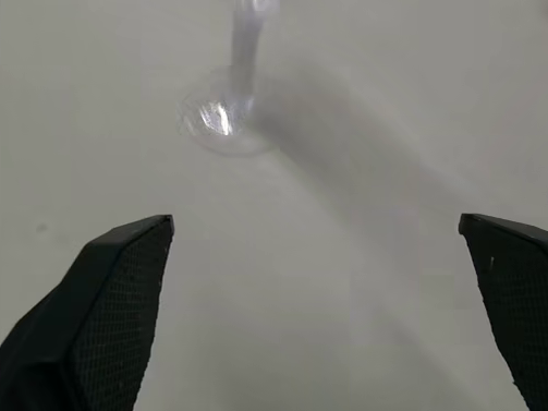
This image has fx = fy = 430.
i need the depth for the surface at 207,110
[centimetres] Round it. About 27 centimetres
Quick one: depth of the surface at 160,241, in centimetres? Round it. About 10 centimetres
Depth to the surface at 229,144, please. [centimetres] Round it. About 26 centimetres
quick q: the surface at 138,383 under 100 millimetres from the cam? Yes
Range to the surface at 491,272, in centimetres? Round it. About 9 centimetres
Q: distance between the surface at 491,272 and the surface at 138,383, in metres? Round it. About 0.07 metres
